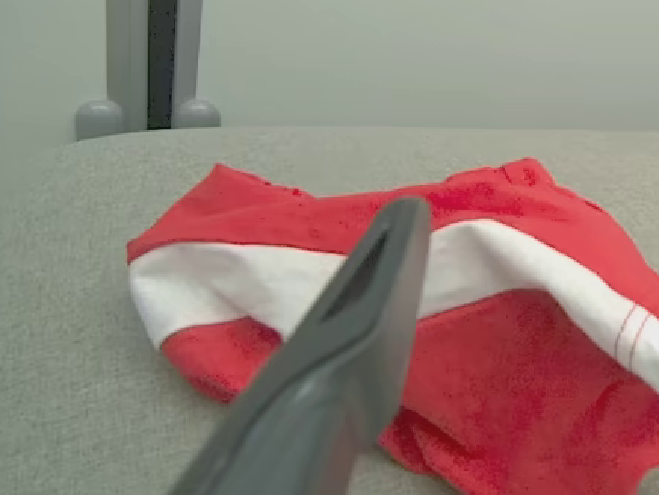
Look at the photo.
The 3D distance between the surface at <467, 143> and the surface at <561, 432> comes to twelve inches.
The real-world distance between the surface at <511, 50> and the red white-striped fabric garment at <540, 404> is approximately twenty-six inches.
For the surface at <561, 432> versus the surface at <37, 259>, the deeper object is the surface at <37, 259>.
From the lens, the red white-striped fabric garment at <540, 404> is about nine inches away.
Weighing the surface at <511, 50> against the surface at <307, 185> for camera distance, the nearer is the surface at <307, 185>.
Comparing the surface at <37, 389> and the surface at <513, 400>, the smaller distance from the camera belongs to the surface at <513, 400>.
In camera coordinates, the surface at <467, 143> has a depth of twenty inches.
The 3D distance between the surface at <37, 389> and the surface at <513, 400> comes to seven inches.
